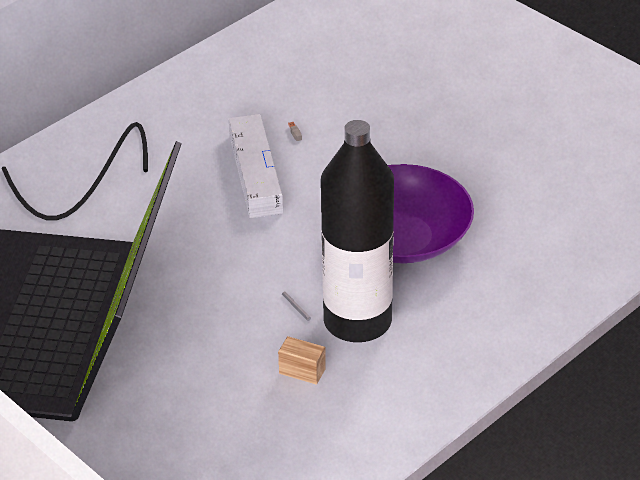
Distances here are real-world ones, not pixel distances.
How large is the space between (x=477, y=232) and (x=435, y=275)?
104 millimetres

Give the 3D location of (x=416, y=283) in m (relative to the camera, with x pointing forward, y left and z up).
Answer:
(2.272, -0.126, -0.057)

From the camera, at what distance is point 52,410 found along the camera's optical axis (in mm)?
2100

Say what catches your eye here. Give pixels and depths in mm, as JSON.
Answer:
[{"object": "laptop", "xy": [64, 310], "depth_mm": 2227}, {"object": "bottle", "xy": [357, 239], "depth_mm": 2076}]

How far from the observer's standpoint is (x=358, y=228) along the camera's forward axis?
2064mm

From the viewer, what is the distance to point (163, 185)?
2.132 metres

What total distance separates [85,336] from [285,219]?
342mm

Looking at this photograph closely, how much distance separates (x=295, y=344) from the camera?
213.4 centimetres

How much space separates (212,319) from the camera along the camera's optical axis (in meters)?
2.229

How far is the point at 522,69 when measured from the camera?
102.98 inches

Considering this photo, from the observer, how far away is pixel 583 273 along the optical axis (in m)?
2.281

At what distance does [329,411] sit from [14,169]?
646 millimetres

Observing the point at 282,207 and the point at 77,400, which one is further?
the point at 282,207

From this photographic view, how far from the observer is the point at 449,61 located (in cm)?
263.4

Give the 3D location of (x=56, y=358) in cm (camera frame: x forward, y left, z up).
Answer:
(216.3, 32.9, -14.8)

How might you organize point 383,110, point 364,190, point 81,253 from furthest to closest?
point 383,110 → point 81,253 → point 364,190

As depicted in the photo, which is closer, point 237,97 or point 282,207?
point 282,207

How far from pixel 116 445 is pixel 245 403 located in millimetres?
166
